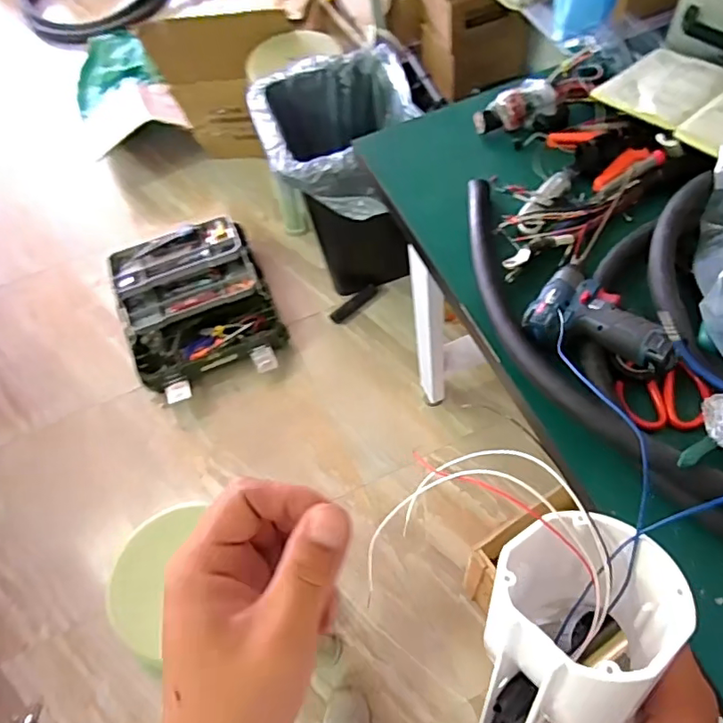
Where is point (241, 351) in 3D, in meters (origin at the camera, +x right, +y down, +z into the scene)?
(-0.344, -0.017, 1.692)

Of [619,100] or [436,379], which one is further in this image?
[436,379]

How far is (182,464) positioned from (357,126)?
1088 mm

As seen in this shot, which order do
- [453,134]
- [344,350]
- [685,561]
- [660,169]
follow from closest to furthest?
1. [685,561]
2. [660,169]
3. [453,134]
4. [344,350]

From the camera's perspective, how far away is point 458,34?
1.850 m

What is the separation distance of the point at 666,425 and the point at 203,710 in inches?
23.81

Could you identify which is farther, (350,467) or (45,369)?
(45,369)

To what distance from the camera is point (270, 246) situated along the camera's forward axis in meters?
2.062

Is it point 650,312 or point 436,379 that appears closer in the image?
point 650,312

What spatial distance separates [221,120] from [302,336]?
859mm

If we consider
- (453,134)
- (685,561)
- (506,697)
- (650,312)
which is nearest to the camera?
(506,697)

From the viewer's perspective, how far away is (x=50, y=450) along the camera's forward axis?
168.8 cm

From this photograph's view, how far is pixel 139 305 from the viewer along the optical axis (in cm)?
176.0

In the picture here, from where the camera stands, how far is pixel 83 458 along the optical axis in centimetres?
167.5

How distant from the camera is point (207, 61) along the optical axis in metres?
1.932

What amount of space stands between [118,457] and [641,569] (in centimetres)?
167.1

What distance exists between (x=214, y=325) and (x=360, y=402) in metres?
0.496

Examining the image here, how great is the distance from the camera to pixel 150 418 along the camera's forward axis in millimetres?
1701

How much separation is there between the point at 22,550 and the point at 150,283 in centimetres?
82.5

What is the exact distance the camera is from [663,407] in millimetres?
627

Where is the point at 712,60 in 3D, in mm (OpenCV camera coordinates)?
(565, -476, 880)

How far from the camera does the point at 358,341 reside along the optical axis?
1.781m

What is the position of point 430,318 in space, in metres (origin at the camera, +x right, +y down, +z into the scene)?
(0.160, -0.089, 1.234)
